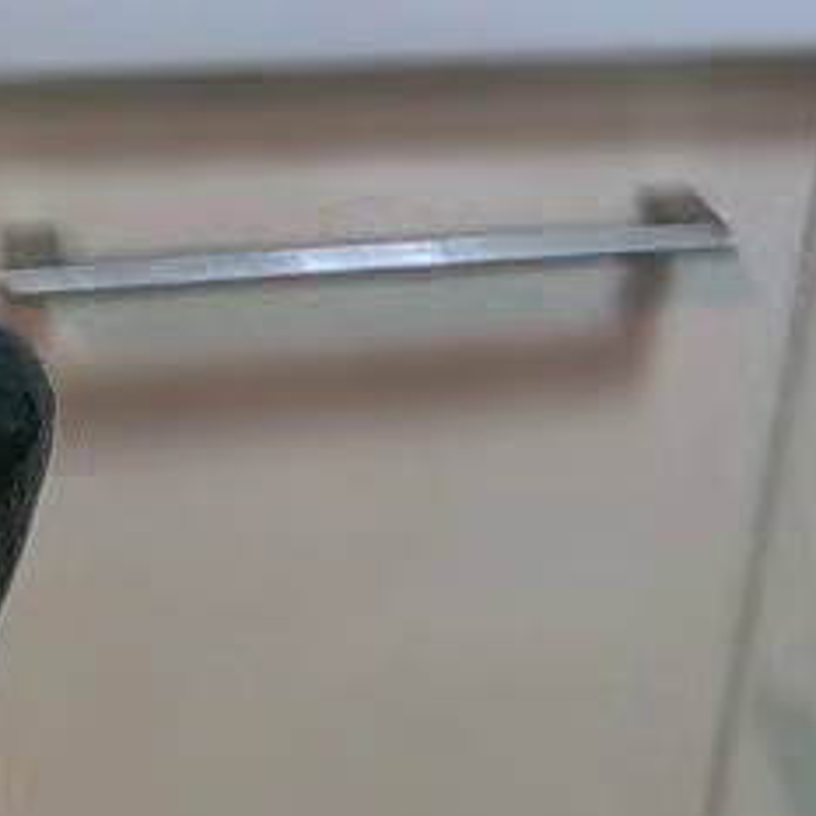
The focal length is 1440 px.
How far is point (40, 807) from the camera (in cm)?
50.3
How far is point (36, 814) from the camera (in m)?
0.505
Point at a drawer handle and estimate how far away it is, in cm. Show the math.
Pixel: (674, 225)
Edge pixels: (0, 265), (727, 224)
Apparent size = √((727 − 0)² + (265 − 224)²) = 728 px
True size ≈ 21.4 cm
Depth = focal length × true size ÷ apparent size = 1440 × 21.4 ÷ 728 = 42.3 cm
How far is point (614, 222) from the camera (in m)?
0.435
